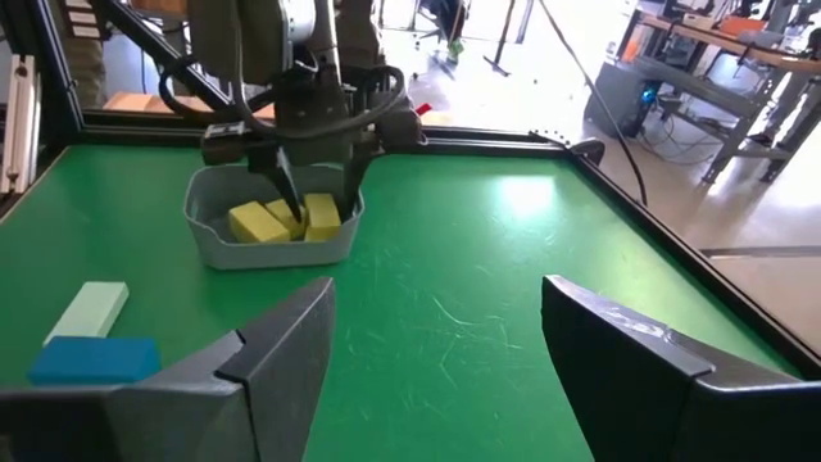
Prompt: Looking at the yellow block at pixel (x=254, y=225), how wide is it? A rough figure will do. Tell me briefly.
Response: Approximately 45 mm.

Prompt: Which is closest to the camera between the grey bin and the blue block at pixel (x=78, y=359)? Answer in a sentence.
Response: The blue block is closest.

